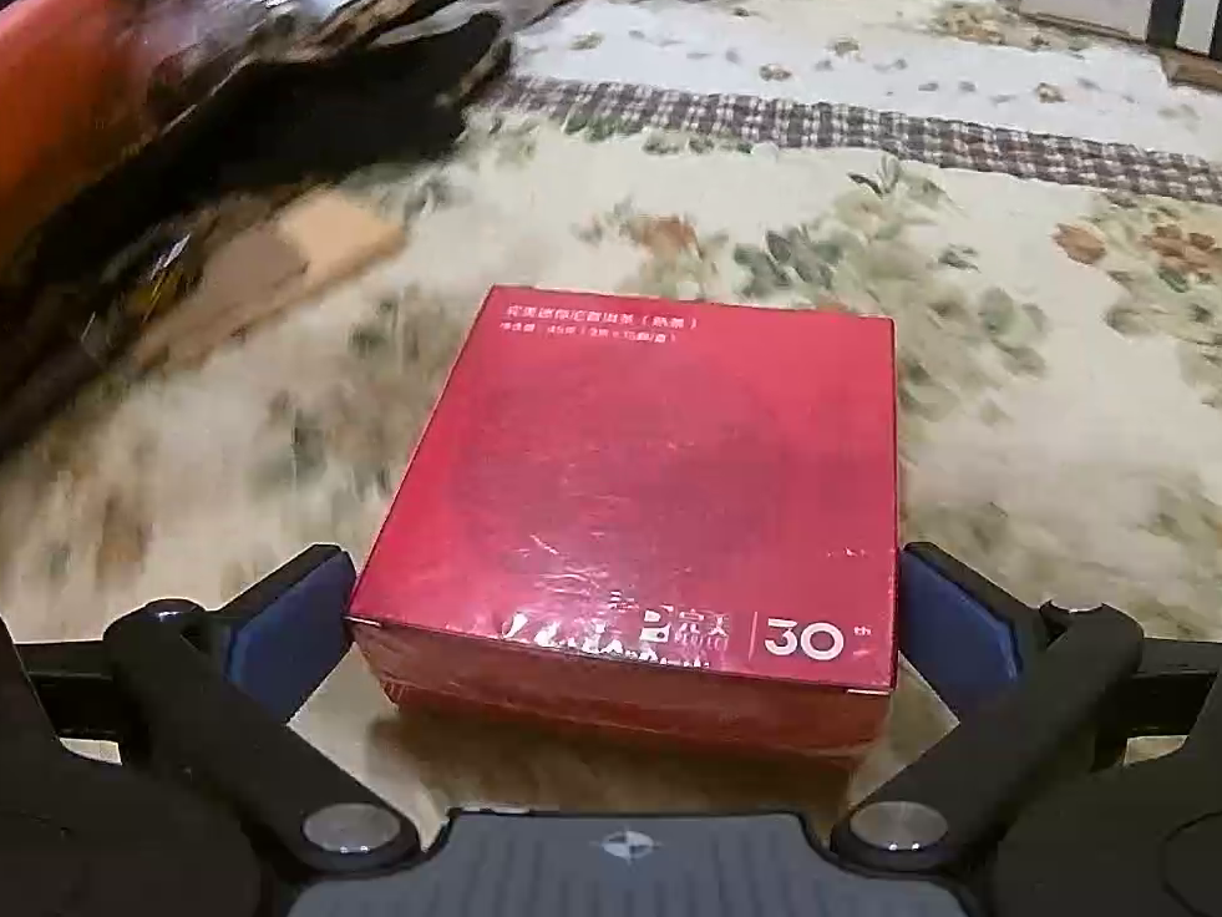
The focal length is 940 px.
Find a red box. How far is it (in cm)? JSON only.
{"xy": [649, 510], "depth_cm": 12.9}
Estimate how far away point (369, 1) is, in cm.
30.1
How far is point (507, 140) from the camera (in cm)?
31.7
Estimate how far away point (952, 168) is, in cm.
28.6
